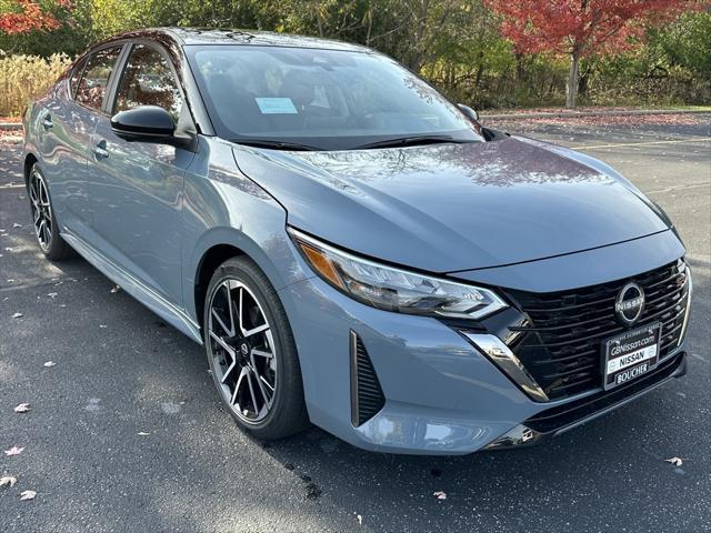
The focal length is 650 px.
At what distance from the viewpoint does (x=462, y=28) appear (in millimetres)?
21891

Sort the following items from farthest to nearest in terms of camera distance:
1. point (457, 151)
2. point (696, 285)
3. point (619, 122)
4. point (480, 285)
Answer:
1. point (619, 122)
2. point (696, 285)
3. point (457, 151)
4. point (480, 285)

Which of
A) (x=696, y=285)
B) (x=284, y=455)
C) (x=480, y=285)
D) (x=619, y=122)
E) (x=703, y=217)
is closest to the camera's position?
(x=480, y=285)

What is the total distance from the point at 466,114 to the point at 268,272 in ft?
6.76

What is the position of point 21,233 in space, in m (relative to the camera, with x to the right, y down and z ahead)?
(-2.87, -0.28, 5.61)

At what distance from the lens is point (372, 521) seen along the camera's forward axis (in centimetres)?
225

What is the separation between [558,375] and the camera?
7.07 feet

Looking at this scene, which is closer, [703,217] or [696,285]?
[696,285]

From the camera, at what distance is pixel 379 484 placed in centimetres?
245

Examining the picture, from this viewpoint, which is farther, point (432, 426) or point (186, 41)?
point (186, 41)

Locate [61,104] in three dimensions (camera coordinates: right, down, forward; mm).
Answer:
(-2008, -1105, 4457)

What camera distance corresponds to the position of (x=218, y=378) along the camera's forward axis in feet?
9.47

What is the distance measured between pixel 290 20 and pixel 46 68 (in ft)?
26.2

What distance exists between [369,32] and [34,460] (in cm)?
1932

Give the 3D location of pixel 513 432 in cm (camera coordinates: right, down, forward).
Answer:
(52, 54, 213)

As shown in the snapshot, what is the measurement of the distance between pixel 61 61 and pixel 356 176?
1485cm

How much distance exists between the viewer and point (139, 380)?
321cm

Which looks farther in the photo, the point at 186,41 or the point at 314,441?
the point at 186,41

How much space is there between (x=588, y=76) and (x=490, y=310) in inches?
1180

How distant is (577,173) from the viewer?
2.96 metres

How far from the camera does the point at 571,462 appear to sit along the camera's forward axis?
261cm

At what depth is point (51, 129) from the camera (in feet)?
14.6

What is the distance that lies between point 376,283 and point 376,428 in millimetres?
484
